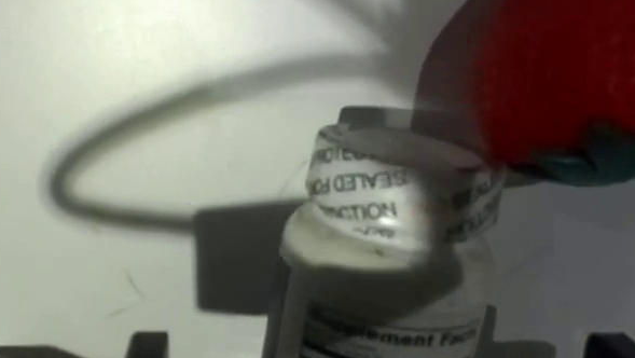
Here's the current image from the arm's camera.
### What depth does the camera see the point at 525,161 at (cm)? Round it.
16 centimeters

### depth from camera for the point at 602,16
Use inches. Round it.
6 inches

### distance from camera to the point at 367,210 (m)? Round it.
0.15 meters

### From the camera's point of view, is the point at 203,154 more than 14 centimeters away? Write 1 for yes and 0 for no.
1

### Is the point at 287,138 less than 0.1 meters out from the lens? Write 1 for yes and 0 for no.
0

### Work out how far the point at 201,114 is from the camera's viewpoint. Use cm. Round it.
19 centimeters

